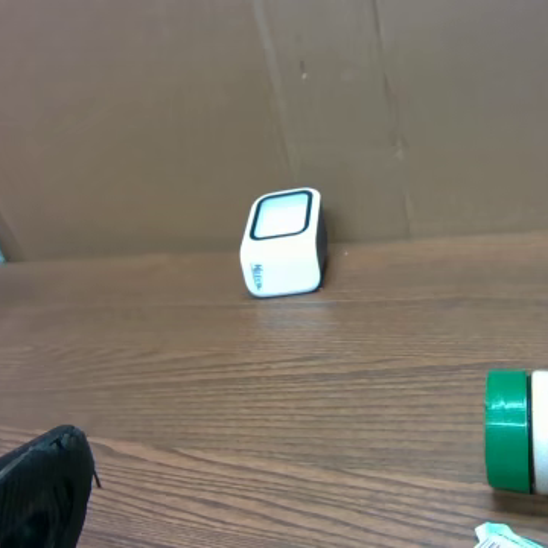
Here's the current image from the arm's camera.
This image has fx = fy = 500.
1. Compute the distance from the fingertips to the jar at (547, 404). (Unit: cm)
Roughly 20.0 cm.
